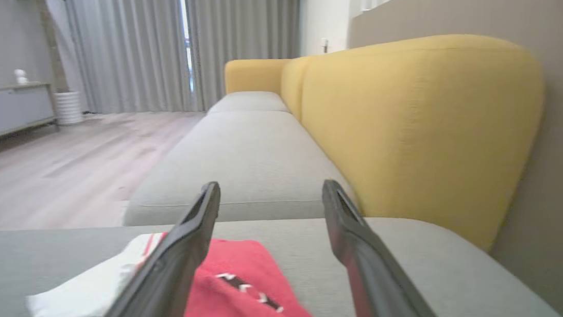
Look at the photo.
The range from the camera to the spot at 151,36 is 3.18 metres.
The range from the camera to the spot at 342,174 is 0.77 metres.
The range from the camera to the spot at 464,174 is 0.52 metres.
